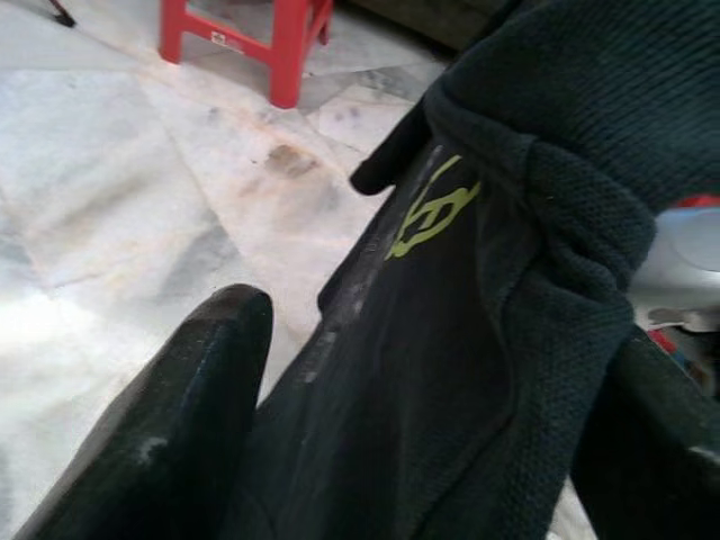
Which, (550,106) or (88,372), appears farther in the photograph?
(88,372)

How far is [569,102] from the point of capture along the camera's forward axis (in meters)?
0.067

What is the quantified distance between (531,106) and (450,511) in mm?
62

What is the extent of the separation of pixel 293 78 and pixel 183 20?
255mm

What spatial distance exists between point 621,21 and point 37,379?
858 mm

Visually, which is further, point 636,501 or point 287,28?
point 287,28

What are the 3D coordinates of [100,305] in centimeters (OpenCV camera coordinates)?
(-45.3, 6.0, 77.5)

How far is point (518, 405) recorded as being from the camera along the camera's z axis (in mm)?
60

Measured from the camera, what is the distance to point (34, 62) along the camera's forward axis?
3.084 ft

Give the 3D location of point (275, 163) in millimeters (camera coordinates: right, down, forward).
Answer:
(-201, -239, 1019)

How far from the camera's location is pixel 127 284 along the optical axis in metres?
0.805

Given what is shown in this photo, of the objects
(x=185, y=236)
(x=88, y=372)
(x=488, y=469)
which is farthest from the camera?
(x=185, y=236)

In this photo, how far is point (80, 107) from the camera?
3.046ft

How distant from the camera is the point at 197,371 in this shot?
0.209 feet

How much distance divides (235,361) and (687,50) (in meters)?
0.080

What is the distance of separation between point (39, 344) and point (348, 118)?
0.824m

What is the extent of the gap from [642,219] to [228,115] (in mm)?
1092

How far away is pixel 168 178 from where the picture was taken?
0.920 meters

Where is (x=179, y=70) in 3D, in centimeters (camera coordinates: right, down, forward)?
(-42.9, -46.4, 104.6)

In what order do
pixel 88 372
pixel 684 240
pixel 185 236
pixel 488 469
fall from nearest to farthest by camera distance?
pixel 488 469 → pixel 684 240 → pixel 88 372 → pixel 185 236

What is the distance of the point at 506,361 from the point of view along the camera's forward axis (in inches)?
2.54

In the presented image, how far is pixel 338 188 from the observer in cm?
104.8
